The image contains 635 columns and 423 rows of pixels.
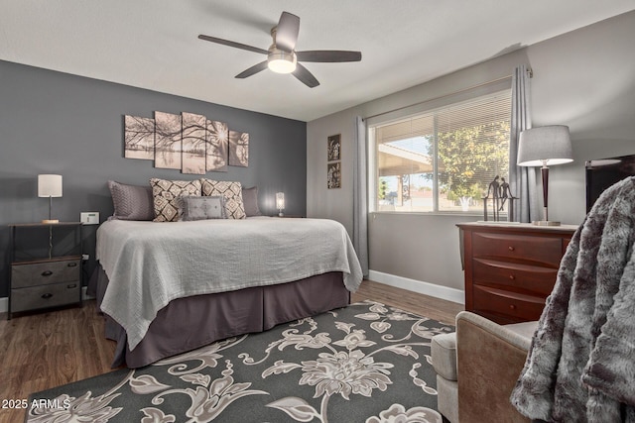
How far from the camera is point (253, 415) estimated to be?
155 cm

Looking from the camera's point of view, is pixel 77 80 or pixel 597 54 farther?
pixel 77 80

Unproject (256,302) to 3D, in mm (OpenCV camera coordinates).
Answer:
(-490, 733, 2551)

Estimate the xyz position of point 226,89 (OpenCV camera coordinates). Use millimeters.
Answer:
(-1133, -1523, 3963)

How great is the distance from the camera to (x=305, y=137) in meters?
5.54

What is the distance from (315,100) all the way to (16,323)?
3.98 metres

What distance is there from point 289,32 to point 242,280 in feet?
6.15

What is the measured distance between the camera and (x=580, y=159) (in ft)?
8.53

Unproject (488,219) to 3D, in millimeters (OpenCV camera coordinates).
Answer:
(1701, 79, 3156)

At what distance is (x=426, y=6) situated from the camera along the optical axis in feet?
7.63

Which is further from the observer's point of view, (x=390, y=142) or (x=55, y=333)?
(x=390, y=142)

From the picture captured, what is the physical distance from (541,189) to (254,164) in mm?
3662

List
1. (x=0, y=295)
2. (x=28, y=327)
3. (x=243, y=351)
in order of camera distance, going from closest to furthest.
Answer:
(x=243, y=351)
(x=28, y=327)
(x=0, y=295)

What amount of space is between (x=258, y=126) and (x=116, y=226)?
2769 mm

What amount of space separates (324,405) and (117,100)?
3959mm

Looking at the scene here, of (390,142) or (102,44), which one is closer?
(102,44)

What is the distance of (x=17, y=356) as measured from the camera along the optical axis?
2.16 meters

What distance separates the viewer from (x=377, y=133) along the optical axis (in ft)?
14.6

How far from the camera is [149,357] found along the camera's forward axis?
2.02 metres

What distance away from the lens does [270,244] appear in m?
2.60

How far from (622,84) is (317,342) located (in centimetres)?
301

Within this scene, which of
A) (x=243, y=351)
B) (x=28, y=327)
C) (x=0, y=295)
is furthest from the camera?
(x=0, y=295)

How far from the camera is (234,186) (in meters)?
4.10
